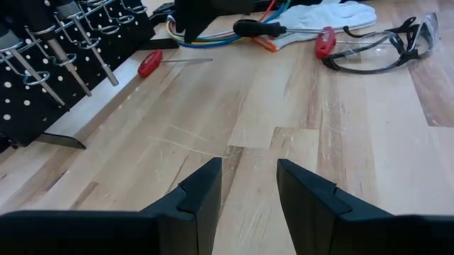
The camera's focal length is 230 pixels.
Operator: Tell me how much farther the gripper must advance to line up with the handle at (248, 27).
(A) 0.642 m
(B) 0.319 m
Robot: B
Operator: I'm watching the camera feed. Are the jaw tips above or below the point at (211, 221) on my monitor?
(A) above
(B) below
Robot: A
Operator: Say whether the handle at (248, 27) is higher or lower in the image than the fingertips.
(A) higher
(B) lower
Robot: A
